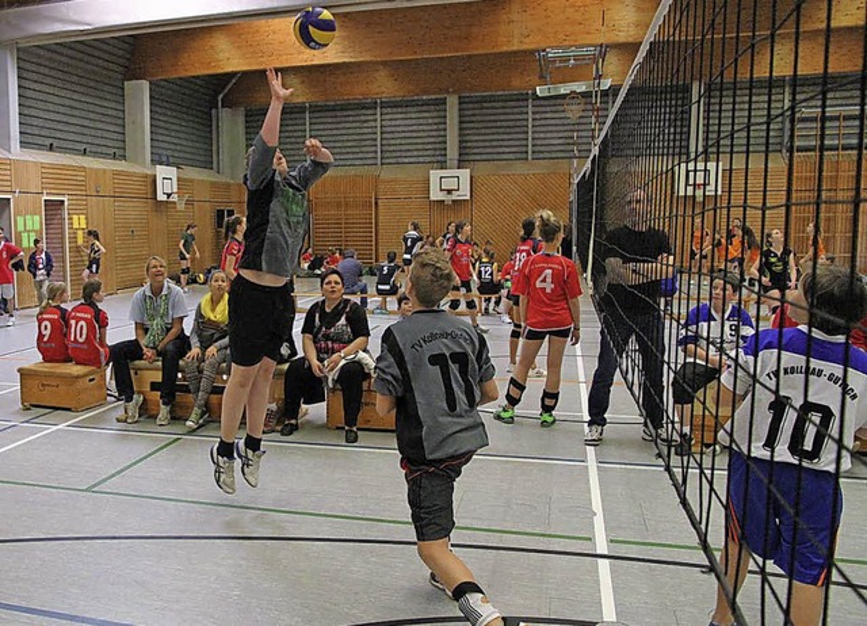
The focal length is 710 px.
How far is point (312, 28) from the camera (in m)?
4.398
